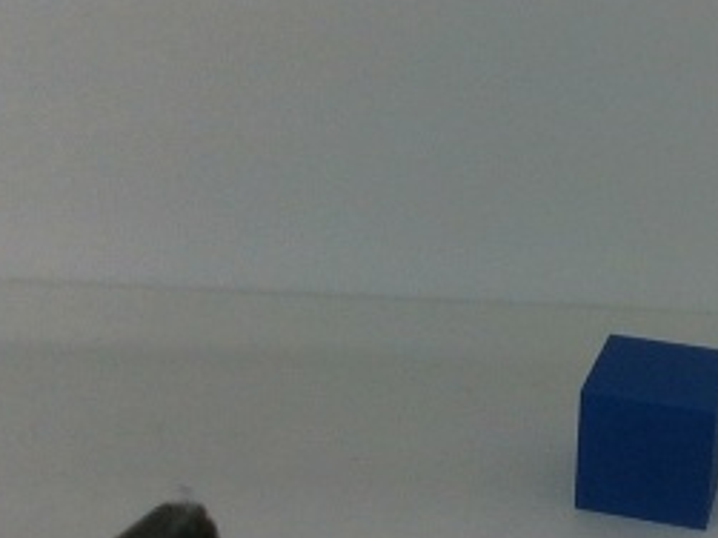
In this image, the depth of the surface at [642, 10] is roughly 23.2 in.
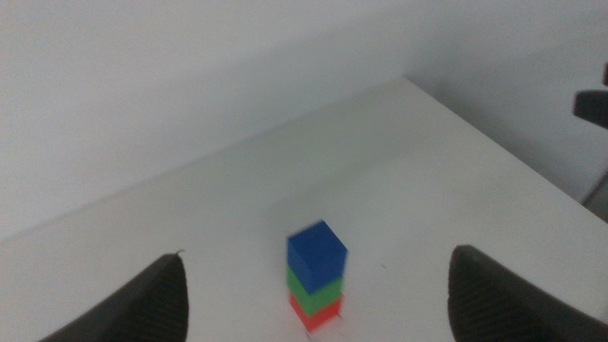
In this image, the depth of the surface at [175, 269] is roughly 4.2 in.
